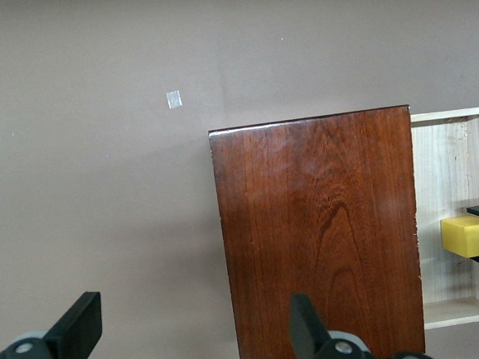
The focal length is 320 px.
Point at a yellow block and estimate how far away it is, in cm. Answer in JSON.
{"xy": [459, 230], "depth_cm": 48.5}
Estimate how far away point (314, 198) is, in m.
0.412
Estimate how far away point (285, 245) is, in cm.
41.9
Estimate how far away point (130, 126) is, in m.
0.606
